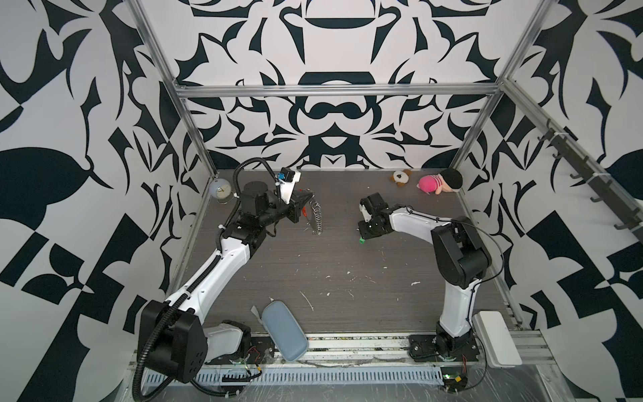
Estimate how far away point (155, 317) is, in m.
0.41
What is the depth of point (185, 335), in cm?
39.3
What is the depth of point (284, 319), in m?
0.79
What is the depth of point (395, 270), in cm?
91.4
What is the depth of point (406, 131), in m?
1.14
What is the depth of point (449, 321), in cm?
63.8
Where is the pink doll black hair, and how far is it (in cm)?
(449, 180), 112.0 cm
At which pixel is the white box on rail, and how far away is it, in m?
(500, 350), 0.706 m
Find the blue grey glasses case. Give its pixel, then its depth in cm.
(280, 321), 78.1 cm
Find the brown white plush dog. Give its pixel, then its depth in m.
(400, 178), 1.183 m
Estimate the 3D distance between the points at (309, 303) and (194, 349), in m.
0.47
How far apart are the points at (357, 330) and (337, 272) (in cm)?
20.0
